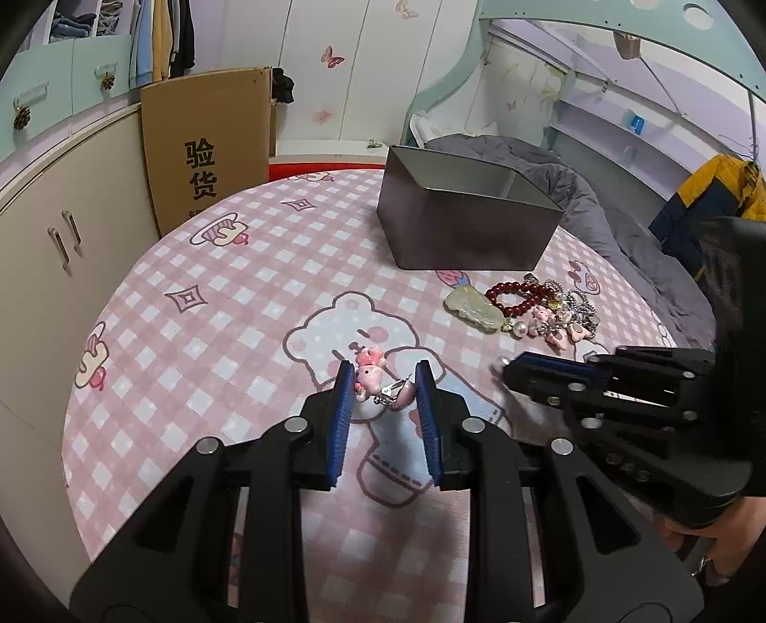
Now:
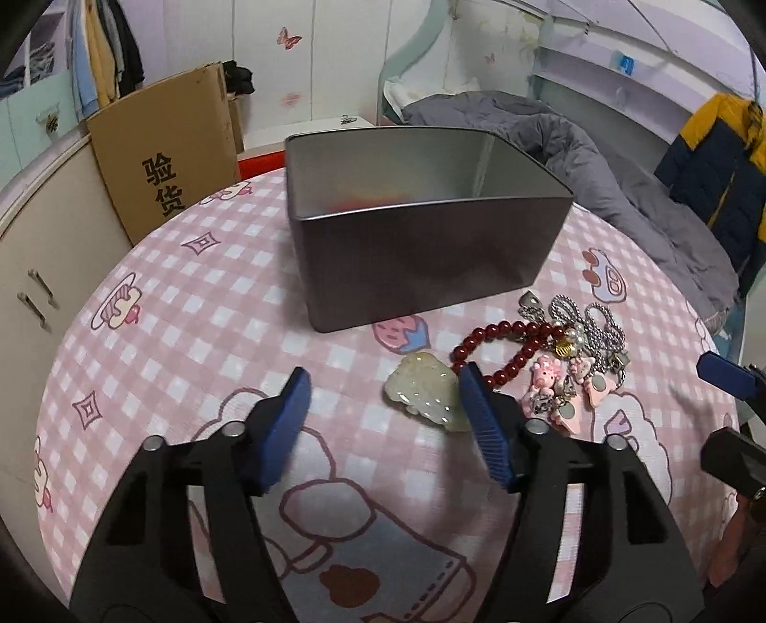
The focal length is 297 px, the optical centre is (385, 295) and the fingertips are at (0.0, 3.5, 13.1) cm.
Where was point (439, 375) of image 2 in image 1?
[479, 297]
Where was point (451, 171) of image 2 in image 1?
[484, 192]
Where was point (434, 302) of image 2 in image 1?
[471, 266]
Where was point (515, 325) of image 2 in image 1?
[523, 285]
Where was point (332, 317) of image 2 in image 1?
[415, 258]
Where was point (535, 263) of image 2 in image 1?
[535, 258]
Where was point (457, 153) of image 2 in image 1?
[489, 180]
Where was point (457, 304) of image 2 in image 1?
[486, 270]
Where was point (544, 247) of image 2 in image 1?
[540, 248]
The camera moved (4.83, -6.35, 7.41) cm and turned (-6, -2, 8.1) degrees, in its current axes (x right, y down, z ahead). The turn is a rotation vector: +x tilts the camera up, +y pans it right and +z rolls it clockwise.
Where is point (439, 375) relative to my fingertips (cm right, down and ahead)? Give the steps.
Same point in image 1: (479, 297)
Lens distortion: small
With the camera's turn undone = (479, 297) rotated by (6, 2, -8.1) degrees = (488, 251)
Disparity in y = 251 − 375 = -124 px
Pixels from centre = 251 − 295 = -44 px
Depth = (focal length × move down − pixels from centre × move ahead) ÷ disparity = (297 × (-6.35) − (-44) × 7.41) ÷ (-124) = (-1885.95 − (-326.04)) ÷ (-124) = -1559.91 ÷ (-124) = 12.6 cm
Right of the camera ≈ 2.4 cm
Down from the camera ≈ 3.5 cm
From the fingertips = (right, down, depth) − fingertips = (2.4, 3.5, 12.6) − (0.0, 3.5, 13.1) = (2.4, 0.0, -0.5) cm
If I closed now, would that point be between the fingertips? maybe
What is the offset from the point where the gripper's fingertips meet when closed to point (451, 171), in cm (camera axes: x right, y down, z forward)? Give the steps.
Same point in image 1: (484, 192)
Lens distortion: too large to triangulate
Estimated depth ≈ 20.0 cm
Right of the camera ≈ 4.8 cm
Down from the camera ≈ -9.1 cm
From the fingertips = (right, down, depth) − fingertips = (4.8, -9.1, 20.0) − (0.0, 3.5, 13.1) = (4.8, -12.6, 6.9) cm
If I closed now, would that point be between the fingertips? no
